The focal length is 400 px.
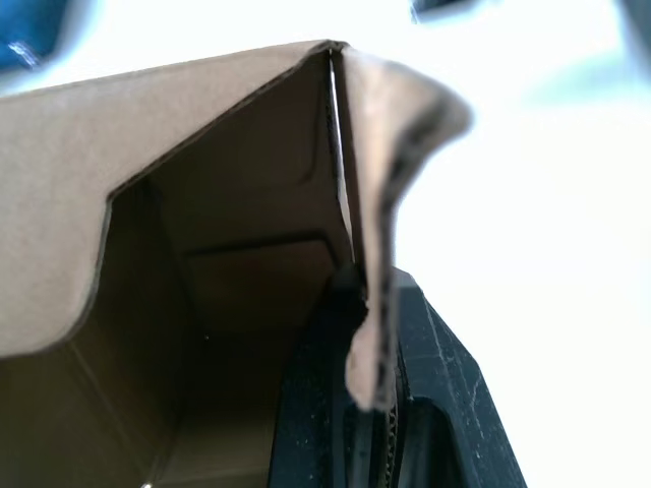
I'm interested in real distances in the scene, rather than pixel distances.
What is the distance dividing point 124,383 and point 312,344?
0.058 m

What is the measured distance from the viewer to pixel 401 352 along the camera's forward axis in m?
0.066

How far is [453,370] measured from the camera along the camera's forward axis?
61 mm

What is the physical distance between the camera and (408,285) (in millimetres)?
74

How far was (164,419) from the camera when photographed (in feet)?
0.347

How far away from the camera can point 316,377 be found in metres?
0.060

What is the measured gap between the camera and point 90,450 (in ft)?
0.282

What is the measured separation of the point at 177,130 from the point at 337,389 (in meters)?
0.042

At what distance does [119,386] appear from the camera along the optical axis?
0.095 m

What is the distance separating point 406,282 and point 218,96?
0.149 ft

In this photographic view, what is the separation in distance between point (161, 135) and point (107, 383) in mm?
68

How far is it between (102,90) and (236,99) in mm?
19

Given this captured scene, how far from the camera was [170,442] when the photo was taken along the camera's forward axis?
106 millimetres

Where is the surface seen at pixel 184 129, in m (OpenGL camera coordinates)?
(-0.018, 0.014, -0.051)

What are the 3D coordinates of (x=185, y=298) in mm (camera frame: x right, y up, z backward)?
(-43, -17, -121)

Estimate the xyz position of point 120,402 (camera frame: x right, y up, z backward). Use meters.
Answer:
(-0.049, -0.038, -0.095)

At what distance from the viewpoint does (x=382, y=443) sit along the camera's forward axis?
59 mm
